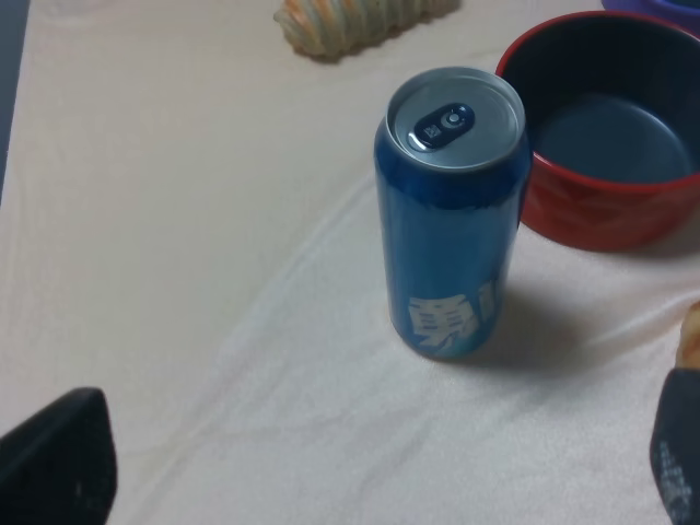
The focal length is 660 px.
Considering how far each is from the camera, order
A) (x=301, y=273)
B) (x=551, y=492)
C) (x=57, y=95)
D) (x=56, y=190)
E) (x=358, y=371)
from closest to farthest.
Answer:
(x=551, y=492)
(x=358, y=371)
(x=301, y=273)
(x=56, y=190)
(x=57, y=95)

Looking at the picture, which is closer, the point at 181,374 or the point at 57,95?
the point at 181,374

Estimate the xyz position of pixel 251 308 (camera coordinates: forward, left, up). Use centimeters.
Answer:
(41.3, 6.1, -3.1)

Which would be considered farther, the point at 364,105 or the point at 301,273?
the point at 364,105

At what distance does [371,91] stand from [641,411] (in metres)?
0.291

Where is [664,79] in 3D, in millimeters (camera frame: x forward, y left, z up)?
(452, -212, 121)

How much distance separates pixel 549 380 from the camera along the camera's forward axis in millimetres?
376

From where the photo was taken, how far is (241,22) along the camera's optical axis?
559mm

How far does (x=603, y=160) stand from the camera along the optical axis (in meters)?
0.456

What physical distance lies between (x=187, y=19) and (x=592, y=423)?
44.4 cm

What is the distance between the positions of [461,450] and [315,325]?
4.38 inches

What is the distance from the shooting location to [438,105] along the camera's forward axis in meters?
0.269

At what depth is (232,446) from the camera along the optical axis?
36.8 centimetres

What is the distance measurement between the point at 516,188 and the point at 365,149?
224 millimetres

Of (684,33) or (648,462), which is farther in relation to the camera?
(684,33)

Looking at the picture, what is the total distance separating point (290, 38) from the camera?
0.532 metres

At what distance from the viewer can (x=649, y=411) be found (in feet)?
1.193

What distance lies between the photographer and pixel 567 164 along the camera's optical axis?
0.456 m

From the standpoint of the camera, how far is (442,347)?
0.373 meters

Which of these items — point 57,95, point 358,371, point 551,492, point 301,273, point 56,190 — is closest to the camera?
point 551,492

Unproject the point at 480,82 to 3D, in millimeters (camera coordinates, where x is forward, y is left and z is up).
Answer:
(274, -54, 72)

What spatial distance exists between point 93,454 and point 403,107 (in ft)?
0.667

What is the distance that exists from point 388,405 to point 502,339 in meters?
0.078
